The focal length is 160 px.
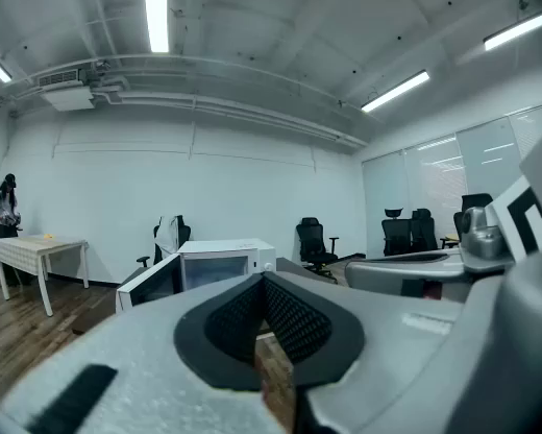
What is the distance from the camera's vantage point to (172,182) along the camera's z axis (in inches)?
81.76

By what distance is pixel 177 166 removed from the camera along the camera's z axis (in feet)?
6.90

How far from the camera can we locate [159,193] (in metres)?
2.00

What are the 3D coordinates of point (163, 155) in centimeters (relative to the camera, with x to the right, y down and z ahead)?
(-167.3, -92.4, 200.0)

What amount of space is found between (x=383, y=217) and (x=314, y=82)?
3.26m

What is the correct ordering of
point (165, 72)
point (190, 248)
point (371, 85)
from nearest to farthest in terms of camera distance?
1. point (190, 248)
2. point (165, 72)
3. point (371, 85)

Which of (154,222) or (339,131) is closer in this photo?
(154,222)

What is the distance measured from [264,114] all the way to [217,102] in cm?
77.8

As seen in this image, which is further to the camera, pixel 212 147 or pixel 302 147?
pixel 302 147

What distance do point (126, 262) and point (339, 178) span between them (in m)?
4.42

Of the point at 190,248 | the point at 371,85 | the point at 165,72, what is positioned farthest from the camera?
the point at 371,85

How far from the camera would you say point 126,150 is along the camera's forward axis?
173.4 centimetres

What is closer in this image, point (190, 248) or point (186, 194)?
point (190, 248)

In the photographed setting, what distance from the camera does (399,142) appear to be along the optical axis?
2.68 meters

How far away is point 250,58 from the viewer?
1855 millimetres

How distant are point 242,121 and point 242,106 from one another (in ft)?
1.98

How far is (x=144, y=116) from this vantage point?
1811 millimetres

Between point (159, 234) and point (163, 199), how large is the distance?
1.806ft

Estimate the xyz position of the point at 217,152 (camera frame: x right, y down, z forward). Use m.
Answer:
(-0.885, -1.059, 2.373)

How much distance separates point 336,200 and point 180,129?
134.35 inches

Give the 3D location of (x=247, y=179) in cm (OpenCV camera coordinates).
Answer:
(-39.5, -62.7, 259.3)

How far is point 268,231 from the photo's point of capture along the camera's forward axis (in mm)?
2747

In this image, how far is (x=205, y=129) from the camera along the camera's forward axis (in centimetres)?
228.4
